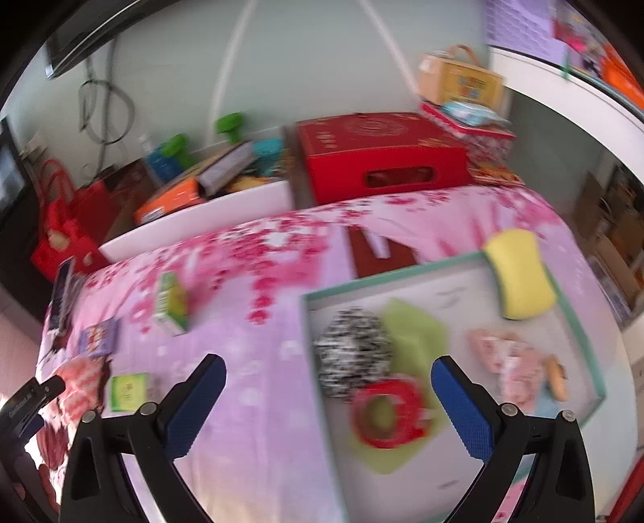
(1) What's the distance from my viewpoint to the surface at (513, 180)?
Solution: approx. 42.5 cm
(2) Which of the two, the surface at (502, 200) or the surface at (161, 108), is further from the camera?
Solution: the surface at (161, 108)
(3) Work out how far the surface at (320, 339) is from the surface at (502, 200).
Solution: approx. 37.8 cm
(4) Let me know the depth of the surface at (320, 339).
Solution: approx. 20.5 cm
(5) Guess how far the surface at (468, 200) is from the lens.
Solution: approx. 33.1 cm
